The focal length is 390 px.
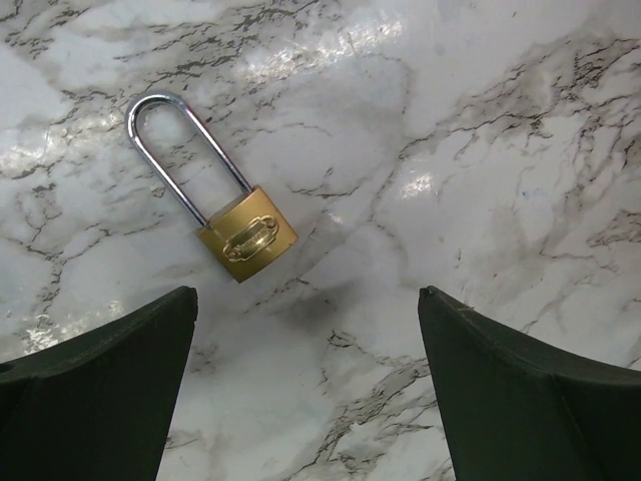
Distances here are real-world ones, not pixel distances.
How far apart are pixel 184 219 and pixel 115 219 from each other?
2.4 centimetres

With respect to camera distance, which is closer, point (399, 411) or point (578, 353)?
point (399, 411)

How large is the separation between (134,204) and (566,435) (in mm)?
144

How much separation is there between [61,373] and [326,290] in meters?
0.115

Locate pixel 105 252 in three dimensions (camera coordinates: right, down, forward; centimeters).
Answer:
(-8.1, 0.3, 14.6)

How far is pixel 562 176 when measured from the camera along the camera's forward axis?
0.197 metres

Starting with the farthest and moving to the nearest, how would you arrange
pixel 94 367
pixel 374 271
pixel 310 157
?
pixel 374 271
pixel 310 157
pixel 94 367

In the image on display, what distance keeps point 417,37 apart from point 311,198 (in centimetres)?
7.8

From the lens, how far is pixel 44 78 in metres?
0.127

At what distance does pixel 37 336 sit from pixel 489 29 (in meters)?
0.220

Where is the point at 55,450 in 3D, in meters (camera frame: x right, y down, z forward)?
(-0.049, 0.038, 0.072)

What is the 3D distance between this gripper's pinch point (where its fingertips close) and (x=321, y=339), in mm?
41

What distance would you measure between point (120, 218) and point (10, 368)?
3.09 inches

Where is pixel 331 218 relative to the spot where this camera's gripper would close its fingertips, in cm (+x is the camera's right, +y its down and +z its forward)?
(1.0, -3.0, 1.9)

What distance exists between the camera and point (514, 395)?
0.076 meters

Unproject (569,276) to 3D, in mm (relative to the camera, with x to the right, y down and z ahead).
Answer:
(137, 17, 216)

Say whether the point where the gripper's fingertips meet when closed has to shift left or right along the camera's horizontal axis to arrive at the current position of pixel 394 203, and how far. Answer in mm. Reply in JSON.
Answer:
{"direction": "right", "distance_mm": 38}

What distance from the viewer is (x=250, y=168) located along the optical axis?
0.502ft

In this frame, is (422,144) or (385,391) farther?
(385,391)

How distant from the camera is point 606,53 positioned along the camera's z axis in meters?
0.186

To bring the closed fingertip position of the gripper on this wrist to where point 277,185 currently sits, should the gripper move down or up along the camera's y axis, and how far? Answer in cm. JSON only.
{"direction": "up", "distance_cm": 4.3}

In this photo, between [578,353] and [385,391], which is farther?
[578,353]

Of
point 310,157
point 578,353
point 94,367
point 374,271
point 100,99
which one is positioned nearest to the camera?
point 94,367

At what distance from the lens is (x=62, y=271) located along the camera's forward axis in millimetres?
143

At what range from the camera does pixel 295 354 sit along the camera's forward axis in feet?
0.590

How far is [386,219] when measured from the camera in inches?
6.89

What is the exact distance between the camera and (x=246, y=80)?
0.144 meters
